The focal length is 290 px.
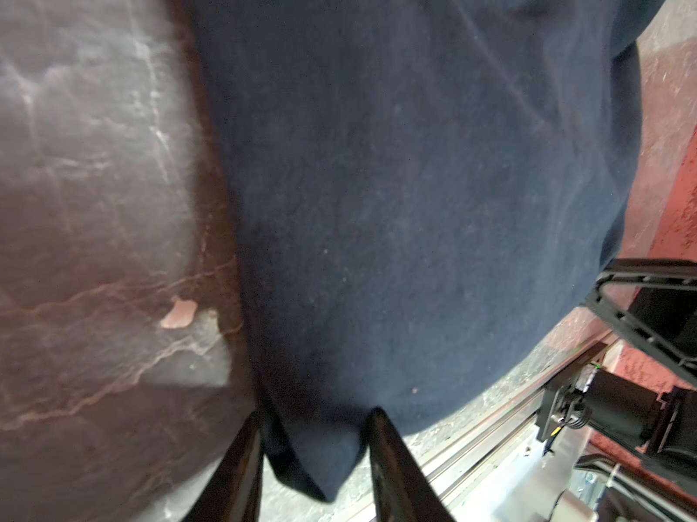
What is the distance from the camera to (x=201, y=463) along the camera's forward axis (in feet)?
0.285

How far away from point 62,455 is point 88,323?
31mm

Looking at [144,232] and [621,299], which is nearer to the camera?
[144,232]

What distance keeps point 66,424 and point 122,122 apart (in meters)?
0.065

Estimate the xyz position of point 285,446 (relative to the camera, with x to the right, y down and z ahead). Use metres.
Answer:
(-0.020, 0.056, 0.092)

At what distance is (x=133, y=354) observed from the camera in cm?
6.7

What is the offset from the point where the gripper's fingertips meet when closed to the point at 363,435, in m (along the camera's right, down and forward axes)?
(0.015, 0.006, 0.008)

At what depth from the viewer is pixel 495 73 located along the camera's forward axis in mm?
84

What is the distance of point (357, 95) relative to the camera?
0.065 meters

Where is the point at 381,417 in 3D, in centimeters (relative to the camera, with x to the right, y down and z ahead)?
(0.9, 4.3, 8.8)

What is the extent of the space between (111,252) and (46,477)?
5.2cm

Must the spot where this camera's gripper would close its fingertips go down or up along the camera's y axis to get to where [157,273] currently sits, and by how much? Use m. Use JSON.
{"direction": "up", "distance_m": 0.047}

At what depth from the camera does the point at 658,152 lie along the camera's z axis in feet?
1.247

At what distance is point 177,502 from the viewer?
8.5 centimetres

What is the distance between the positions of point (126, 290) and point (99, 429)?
3.4cm

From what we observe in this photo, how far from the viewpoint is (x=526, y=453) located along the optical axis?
336 mm

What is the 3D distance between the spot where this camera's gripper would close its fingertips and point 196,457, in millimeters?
37

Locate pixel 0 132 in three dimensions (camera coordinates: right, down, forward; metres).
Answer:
(-0.061, -0.021, 0.045)

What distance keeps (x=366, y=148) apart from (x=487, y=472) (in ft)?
1.006

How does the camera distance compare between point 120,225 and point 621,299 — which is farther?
point 621,299

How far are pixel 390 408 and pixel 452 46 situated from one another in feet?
0.341

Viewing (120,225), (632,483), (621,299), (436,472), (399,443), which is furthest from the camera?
(632,483)

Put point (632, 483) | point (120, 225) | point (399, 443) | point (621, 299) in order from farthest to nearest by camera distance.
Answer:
point (632, 483) > point (621, 299) > point (399, 443) > point (120, 225)

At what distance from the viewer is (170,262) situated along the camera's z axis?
6.7 centimetres

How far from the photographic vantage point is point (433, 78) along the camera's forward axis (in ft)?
0.242

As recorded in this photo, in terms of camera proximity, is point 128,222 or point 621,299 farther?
point 621,299

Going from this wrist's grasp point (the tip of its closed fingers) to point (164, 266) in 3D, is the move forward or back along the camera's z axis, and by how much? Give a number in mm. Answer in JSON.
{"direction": "back", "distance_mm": 27}
